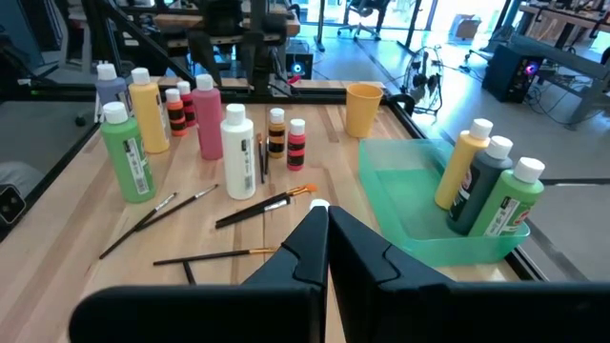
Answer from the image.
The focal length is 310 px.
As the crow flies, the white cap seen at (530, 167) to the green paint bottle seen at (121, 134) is 536 mm.
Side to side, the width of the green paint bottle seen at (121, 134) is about 46 mm.
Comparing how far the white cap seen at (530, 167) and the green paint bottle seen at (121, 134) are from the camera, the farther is the green paint bottle.
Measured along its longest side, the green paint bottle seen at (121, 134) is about 165 mm.
